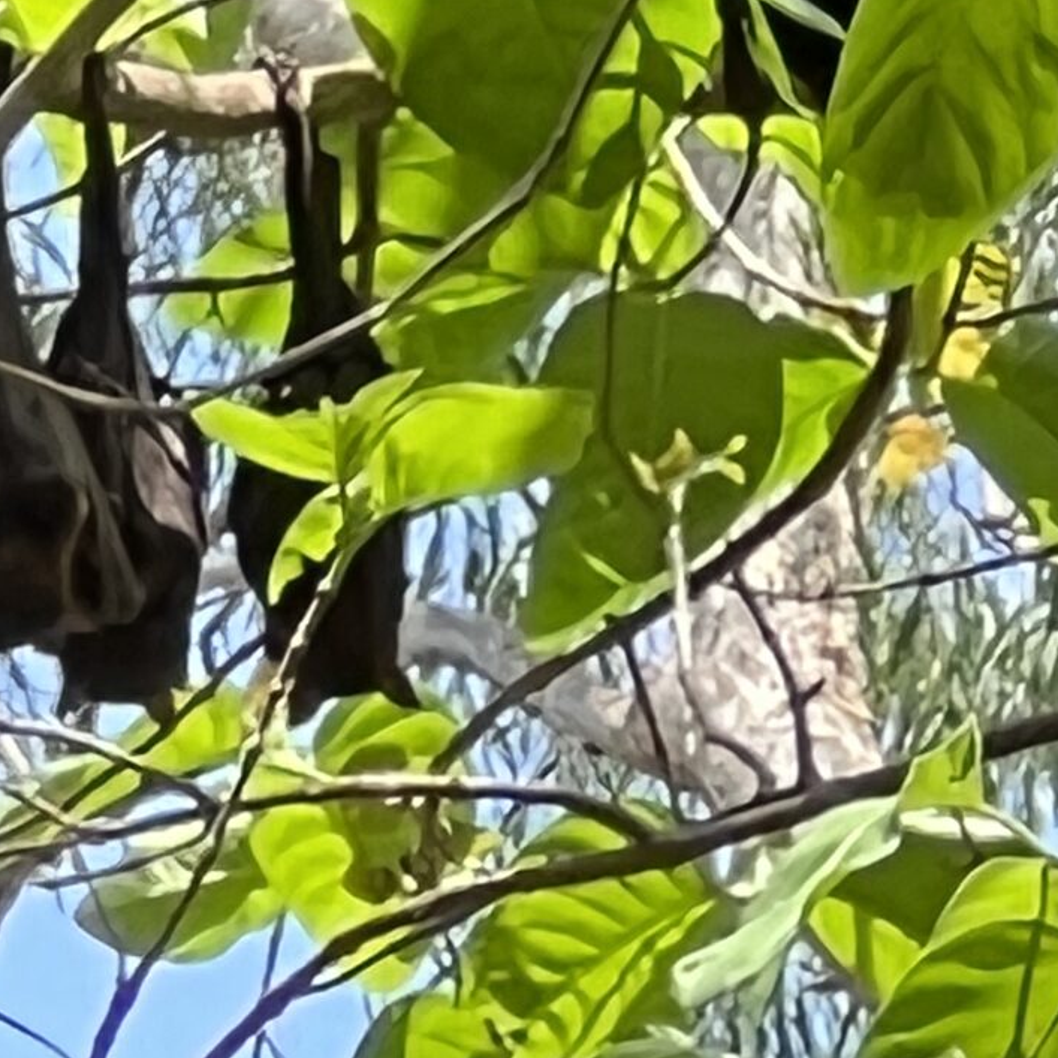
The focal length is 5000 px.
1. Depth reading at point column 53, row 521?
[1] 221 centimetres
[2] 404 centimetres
[1]
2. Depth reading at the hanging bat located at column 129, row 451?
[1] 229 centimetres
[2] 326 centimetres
[1]
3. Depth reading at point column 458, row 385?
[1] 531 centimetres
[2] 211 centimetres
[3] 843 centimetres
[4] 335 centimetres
[2]
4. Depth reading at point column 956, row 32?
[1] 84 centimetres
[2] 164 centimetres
[2]
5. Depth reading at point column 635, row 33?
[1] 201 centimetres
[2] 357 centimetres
[1]
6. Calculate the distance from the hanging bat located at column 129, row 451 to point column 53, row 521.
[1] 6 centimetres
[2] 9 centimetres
[2]
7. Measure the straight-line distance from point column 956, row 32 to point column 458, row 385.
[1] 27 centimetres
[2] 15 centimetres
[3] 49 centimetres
[3]
